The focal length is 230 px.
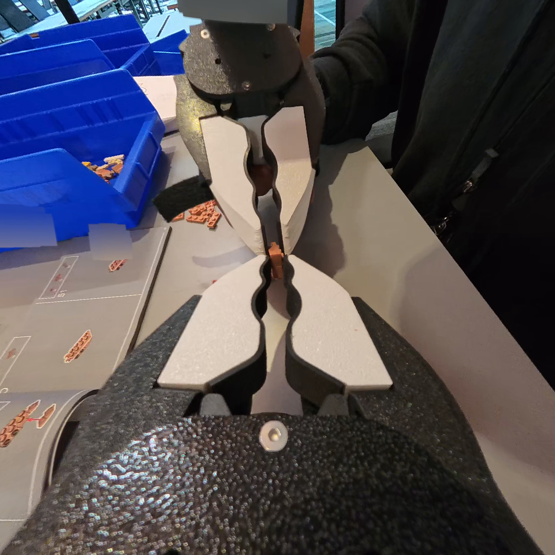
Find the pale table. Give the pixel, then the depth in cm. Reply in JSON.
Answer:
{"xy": [420, 300], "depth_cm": 18.6}

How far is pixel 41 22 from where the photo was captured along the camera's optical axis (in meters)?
2.94

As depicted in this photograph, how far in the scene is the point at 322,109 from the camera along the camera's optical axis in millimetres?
145

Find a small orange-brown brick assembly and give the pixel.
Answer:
[275,255]

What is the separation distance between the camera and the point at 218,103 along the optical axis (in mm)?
149

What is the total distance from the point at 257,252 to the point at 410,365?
10.2 cm

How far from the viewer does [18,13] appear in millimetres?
2767

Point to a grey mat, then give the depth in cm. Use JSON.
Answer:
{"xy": [75, 300], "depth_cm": 23.1}

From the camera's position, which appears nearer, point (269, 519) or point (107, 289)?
point (269, 519)

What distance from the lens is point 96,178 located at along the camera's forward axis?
22.0cm

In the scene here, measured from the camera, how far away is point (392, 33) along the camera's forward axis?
0.26 meters

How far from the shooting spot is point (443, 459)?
49 mm

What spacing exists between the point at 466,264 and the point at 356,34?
0.29 meters

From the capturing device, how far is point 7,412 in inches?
5.70

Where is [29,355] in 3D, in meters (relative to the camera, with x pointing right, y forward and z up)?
(-0.216, 0.202, -0.068)

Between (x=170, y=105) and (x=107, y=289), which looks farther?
(x=170, y=105)

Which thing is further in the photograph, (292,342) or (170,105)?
(170,105)

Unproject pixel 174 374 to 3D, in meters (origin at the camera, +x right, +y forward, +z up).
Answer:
(-0.029, 0.065, -0.027)

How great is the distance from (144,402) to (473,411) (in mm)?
182

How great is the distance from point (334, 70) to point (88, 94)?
33.3cm
